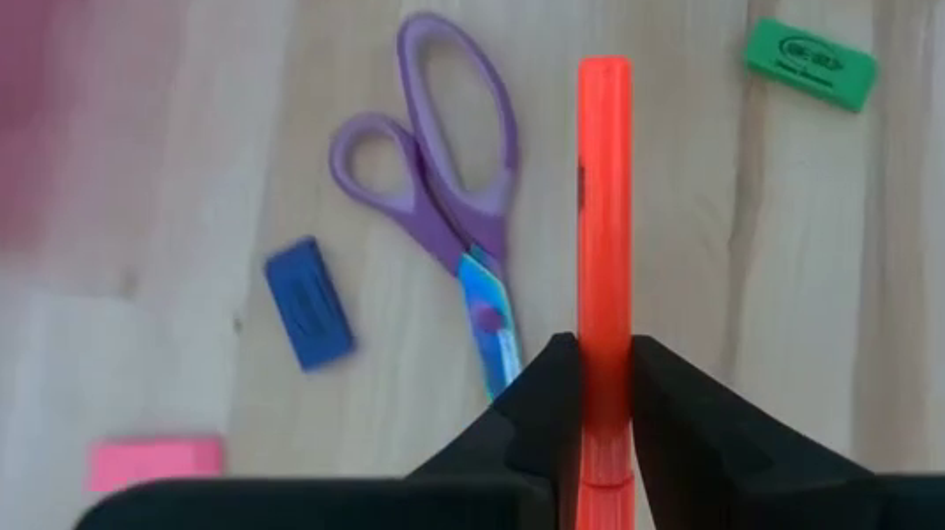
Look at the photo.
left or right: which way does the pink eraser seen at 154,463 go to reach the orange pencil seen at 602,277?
right
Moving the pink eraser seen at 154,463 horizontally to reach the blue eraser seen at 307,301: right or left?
right
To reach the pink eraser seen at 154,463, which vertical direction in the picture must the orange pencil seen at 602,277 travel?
down
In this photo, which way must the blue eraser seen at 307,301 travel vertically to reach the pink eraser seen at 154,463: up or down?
down
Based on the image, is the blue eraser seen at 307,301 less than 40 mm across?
Yes
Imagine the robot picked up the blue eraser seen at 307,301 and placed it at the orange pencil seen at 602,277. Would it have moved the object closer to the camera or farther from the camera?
closer
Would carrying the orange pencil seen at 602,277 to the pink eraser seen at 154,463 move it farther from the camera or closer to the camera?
farther
